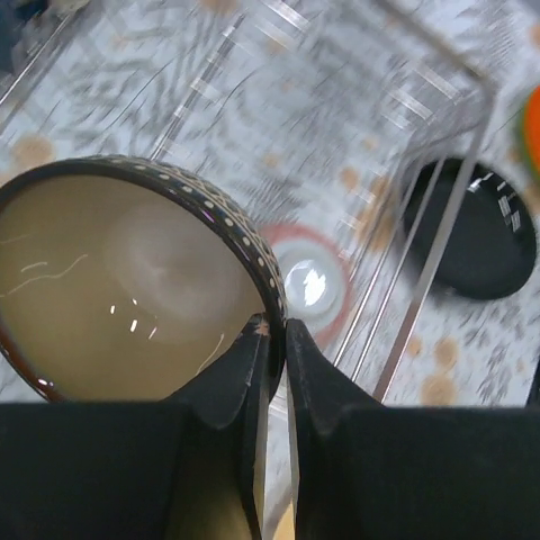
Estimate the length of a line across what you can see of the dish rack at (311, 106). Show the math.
Real span ≈ 35.6 cm
Edges: (29, 56), (451, 227)
Span in pixels = √((451 − 29)² + (227 − 56)²) = 455 px
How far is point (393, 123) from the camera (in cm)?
45.4
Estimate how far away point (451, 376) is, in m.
0.436
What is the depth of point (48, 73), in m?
0.349
